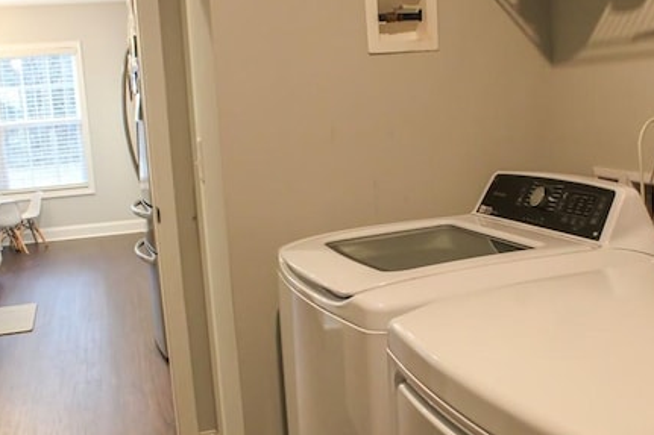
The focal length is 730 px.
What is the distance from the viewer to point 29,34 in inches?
303

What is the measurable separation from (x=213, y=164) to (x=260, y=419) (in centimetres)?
70

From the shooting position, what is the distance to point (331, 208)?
1.91m

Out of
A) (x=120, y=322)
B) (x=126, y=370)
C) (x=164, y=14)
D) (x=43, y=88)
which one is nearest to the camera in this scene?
(x=164, y=14)

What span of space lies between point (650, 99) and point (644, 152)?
124mm

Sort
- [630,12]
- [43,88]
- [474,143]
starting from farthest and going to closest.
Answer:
[43,88] > [474,143] > [630,12]

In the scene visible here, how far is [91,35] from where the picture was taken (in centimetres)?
779

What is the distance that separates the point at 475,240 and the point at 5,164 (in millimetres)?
7322

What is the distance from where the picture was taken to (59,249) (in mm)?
7463

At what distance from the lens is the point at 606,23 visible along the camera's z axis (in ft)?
5.79

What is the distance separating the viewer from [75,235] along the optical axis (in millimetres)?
8015

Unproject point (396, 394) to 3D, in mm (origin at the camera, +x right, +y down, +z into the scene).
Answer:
(108, 274, 1115)

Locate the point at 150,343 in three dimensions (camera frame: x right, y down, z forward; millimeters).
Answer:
(-1016, 729, 4248)

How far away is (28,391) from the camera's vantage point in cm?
363

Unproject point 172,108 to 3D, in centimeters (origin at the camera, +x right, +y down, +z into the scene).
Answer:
(-54, -38, 258)

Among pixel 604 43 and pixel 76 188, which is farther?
pixel 76 188

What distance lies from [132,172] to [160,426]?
5.27 metres

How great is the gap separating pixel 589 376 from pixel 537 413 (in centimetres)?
9

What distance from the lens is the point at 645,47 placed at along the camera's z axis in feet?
5.35

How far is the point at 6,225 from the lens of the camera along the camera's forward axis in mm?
7176

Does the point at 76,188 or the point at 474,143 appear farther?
the point at 76,188

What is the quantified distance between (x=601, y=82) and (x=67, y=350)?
3428 millimetres

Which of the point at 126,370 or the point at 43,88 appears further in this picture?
the point at 43,88
